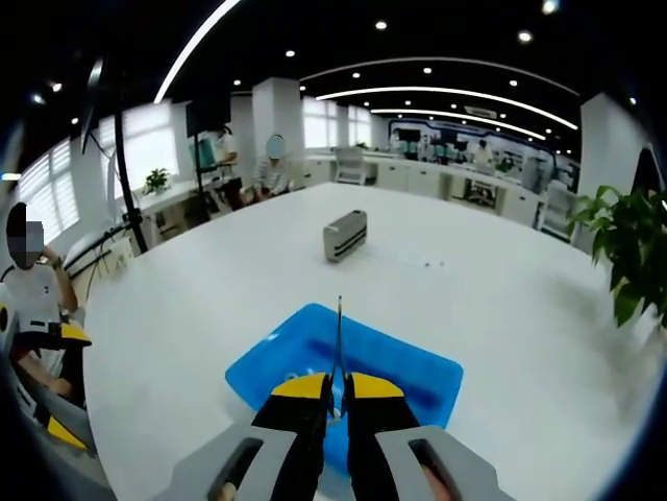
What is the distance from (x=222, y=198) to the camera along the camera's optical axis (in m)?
2.051

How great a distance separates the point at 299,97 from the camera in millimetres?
3414

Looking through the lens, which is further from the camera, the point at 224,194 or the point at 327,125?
the point at 327,125

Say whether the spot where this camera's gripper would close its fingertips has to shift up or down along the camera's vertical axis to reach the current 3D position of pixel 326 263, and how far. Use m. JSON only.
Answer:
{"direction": "up", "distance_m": 0.069}

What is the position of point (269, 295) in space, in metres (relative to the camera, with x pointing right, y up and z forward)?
(-0.103, -0.044, 0.327)

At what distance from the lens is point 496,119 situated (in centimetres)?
348.8

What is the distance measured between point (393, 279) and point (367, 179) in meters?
2.839

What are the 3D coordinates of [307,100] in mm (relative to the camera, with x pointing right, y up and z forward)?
(-713, 4195, 4365)

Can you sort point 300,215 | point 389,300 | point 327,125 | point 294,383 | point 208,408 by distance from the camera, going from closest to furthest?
point 294,383
point 208,408
point 389,300
point 300,215
point 327,125

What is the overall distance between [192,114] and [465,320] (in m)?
2.195

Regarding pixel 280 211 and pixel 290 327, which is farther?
pixel 280 211

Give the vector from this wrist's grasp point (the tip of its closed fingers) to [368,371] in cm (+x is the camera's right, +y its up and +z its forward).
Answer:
(2.9, -4.5, 8.4)

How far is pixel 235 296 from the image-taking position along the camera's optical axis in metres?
0.324

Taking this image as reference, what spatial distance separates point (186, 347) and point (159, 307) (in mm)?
133

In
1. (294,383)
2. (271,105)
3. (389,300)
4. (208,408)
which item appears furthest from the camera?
(271,105)

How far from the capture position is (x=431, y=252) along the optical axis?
1.430 ft

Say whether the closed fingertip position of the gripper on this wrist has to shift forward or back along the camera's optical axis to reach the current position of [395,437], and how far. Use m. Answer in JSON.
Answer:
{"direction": "back", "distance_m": 0.076}

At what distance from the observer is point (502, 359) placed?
0.655ft

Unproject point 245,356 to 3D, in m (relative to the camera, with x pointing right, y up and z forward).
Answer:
(-0.081, -0.079, 0.173)

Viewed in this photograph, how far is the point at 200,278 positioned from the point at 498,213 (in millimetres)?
2836

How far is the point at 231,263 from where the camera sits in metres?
0.416

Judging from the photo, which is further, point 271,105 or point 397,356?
point 271,105

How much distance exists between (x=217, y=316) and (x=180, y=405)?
148 mm

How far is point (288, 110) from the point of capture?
335.5 centimetres

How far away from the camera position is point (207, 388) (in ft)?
0.609

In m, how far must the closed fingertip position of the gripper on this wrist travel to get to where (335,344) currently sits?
0.107

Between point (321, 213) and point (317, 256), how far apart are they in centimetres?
27.1
